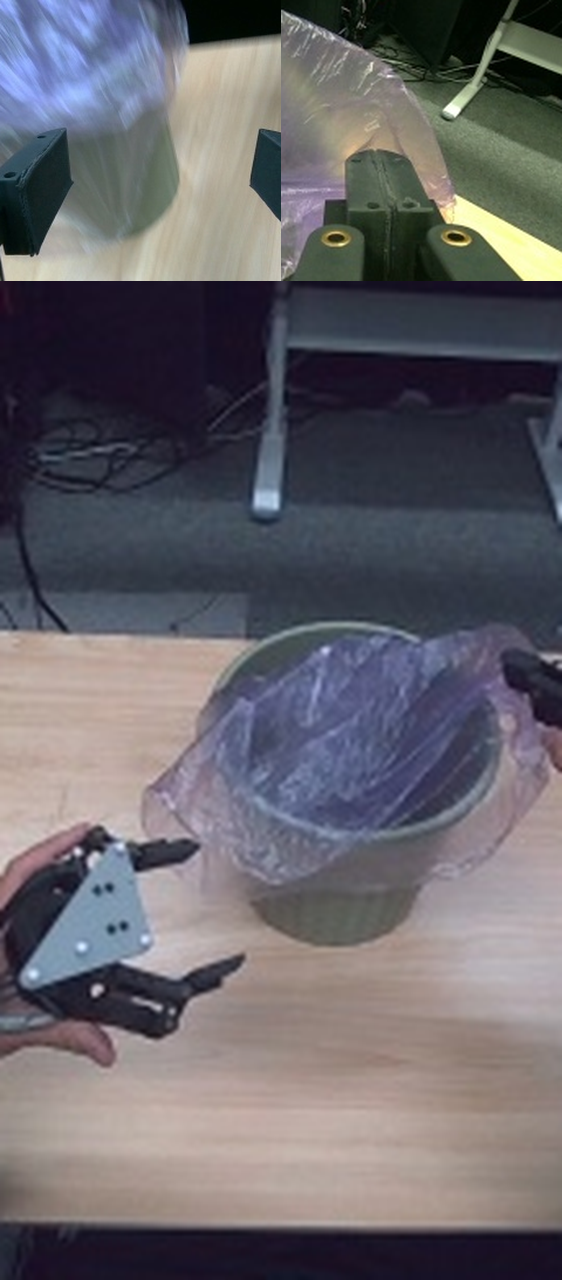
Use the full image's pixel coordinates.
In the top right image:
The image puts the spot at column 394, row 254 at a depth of 0.08 m.
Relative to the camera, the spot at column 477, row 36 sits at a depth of 1.87 m.
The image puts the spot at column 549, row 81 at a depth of 2.06 m.
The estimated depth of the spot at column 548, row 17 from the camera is 1.84 m.
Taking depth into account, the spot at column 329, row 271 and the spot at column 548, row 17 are 1.96 m apart.
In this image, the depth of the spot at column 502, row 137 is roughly 1.73 m.
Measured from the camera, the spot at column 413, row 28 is 1.84 m away.
